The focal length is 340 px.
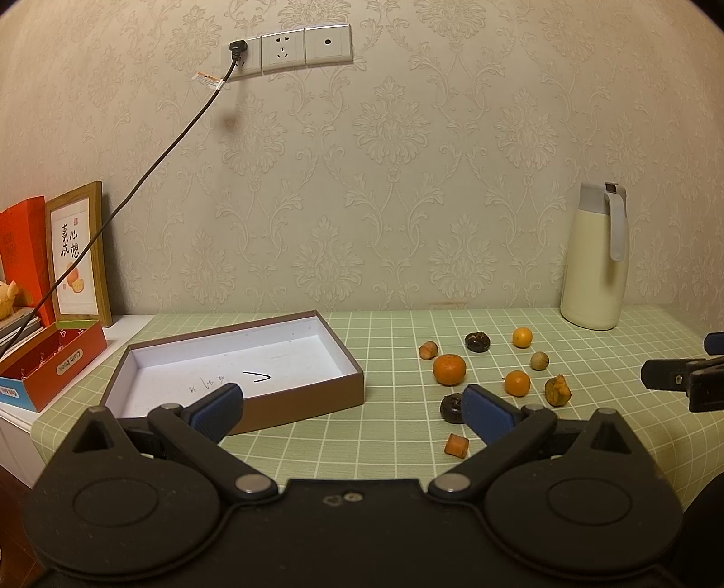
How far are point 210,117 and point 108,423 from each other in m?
0.68

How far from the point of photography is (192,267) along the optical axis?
2.221 feet

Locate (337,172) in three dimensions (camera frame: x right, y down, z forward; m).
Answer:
(-0.035, -0.250, 0.592)

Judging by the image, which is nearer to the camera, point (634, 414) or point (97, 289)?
point (634, 414)

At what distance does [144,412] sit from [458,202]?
0.63 meters

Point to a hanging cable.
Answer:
[150, 172]

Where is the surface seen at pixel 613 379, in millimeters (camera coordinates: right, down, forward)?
(375, 107, 379)

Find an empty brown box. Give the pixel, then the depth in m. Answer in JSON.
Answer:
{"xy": [235, 367], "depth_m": 0.482}

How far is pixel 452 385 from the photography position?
0.42 m

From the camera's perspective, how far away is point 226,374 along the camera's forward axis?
0.46m

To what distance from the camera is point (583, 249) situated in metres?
0.50

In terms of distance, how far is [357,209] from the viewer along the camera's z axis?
616mm

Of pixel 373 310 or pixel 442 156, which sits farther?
pixel 373 310

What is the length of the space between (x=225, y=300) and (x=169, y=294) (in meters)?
0.15

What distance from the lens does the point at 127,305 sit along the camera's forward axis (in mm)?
723

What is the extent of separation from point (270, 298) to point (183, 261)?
0.22 metres

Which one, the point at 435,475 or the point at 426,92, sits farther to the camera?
the point at 426,92

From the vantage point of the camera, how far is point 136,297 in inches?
28.03

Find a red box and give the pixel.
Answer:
(49,362)

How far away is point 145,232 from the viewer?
652mm
